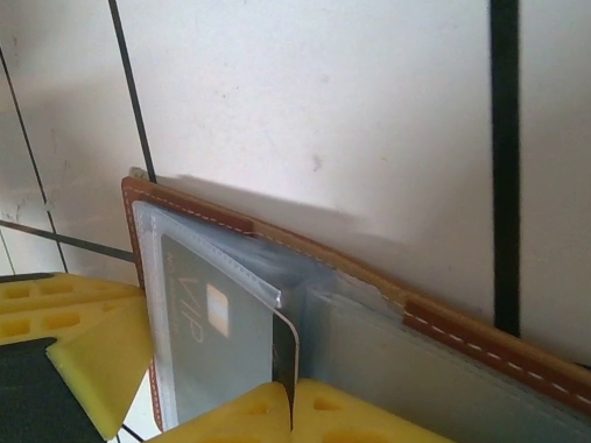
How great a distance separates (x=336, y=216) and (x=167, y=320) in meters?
0.066

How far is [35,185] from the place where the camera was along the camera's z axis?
8.24 inches

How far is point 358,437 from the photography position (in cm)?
6.9

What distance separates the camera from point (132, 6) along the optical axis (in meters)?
0.118

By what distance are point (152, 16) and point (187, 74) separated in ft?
0.059

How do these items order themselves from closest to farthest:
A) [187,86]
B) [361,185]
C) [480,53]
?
[480,53] < [361,185] < [187,86]

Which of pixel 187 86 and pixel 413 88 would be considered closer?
pixel 413 88

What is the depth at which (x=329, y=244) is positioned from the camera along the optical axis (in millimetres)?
95

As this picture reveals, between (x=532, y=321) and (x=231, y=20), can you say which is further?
(x=231, y=20)

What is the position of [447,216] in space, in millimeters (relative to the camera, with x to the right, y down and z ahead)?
(25, -1, 76)

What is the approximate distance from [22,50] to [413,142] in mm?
165

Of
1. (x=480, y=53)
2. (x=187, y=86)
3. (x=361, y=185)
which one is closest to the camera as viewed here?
(x=480, y=53)

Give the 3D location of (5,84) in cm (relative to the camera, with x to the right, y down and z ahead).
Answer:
(-12.6, -5.9, 19.6)

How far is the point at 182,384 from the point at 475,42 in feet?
0.385

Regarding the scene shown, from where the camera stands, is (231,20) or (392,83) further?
(231,20)

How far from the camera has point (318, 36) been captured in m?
0.083

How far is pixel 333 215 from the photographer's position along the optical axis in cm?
9.2

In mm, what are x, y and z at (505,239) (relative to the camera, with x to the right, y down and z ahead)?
(32, 3, 71)

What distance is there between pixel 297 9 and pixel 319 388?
69mm

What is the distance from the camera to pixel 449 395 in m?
0.078

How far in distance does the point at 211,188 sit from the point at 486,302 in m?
0.071

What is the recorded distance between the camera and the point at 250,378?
10.5 cm

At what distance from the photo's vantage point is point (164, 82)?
0.118 m
